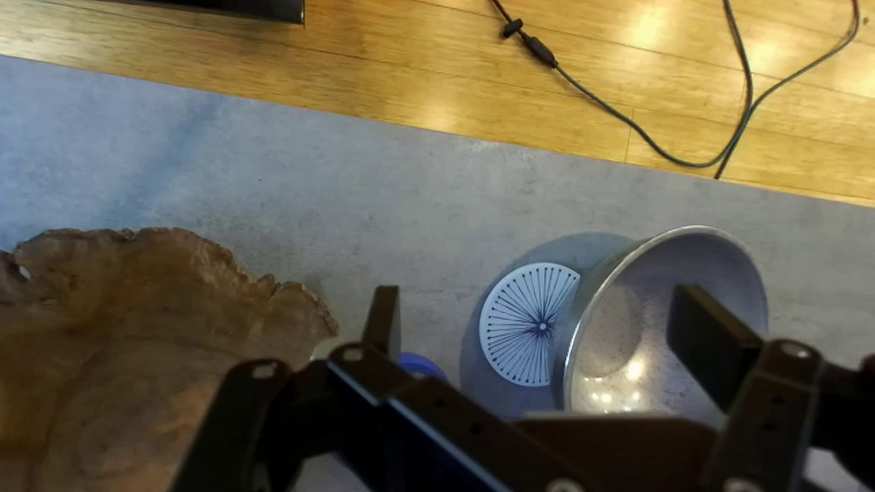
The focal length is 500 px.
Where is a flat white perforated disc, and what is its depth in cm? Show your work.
Position in the image: (526, 324)
Edge pixels: (505, 378), (541, 261)
Span in the image = sqrt((541 - 505)^2 + (378 - 261)^2) = 122 px
Actual span ≈ 10.0 cm
Distance from the camera = focal length * actual span / span in the image = 500 * 10.0 / 122 = 41.0 cm
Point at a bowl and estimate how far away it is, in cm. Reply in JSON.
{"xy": [656, 308], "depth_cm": 43.7}
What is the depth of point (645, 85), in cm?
125.3
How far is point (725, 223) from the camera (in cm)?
44.5
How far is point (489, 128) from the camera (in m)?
1.19
